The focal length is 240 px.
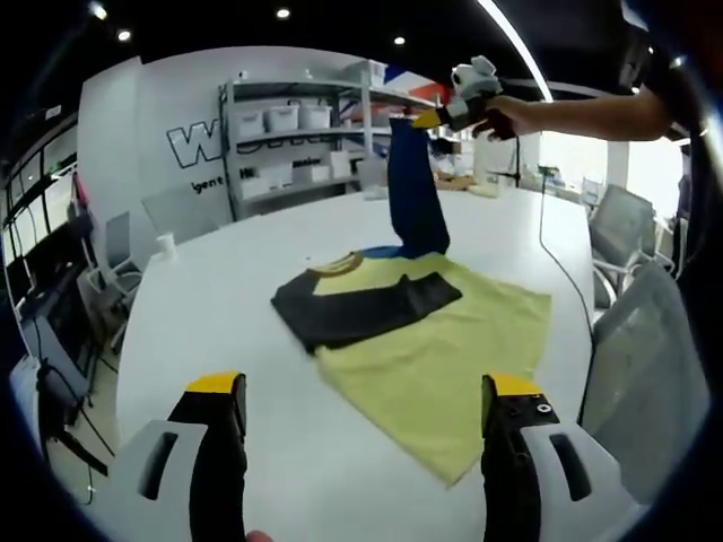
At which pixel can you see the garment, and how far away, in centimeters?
(440, 349), 28.9 centimeters

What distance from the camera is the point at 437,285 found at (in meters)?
0.421

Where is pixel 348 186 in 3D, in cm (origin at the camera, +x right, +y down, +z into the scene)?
(-23.0, -110.9, 304.6)

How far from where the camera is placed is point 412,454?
0.171 m

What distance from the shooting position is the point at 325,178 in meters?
2.421

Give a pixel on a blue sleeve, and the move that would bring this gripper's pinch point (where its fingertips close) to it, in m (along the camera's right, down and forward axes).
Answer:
[416,203], offset (0.097, -0.176, 0.308)

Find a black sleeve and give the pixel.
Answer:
(362, 307)

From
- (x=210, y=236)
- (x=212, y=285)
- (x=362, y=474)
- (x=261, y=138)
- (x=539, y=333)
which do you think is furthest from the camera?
(x=261, y=138)

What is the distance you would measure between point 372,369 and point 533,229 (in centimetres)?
78.8

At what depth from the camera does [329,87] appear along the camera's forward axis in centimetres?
205.0

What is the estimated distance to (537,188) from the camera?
252.4cm

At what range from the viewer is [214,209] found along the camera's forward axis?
2119mm

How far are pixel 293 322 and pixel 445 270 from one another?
0.995ft

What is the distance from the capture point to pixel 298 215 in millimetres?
939

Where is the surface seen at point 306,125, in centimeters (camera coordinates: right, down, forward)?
(-57.3, -140.3, 197.4)

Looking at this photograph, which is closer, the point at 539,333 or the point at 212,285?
the point at 539,333

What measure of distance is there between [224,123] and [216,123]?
0.098 m

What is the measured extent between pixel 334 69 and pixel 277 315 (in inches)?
136.02

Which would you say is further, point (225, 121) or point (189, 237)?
point (225, 121)

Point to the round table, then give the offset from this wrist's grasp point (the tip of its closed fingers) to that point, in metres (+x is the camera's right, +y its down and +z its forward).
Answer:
[226,293], offset (-0.285, -0.004, 0.310)

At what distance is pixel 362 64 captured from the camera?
7.088 feet
